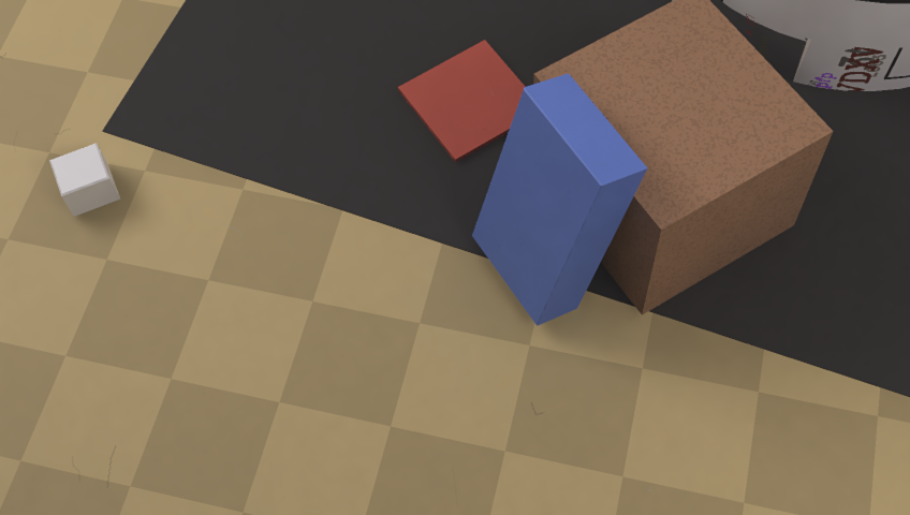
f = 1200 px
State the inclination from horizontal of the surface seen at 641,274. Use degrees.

90

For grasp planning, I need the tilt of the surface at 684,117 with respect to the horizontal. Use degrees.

0

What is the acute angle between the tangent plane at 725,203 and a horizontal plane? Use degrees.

90

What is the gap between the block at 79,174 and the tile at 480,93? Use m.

0.138

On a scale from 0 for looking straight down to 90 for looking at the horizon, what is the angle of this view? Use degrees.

29

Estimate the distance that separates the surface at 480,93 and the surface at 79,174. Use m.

0.185

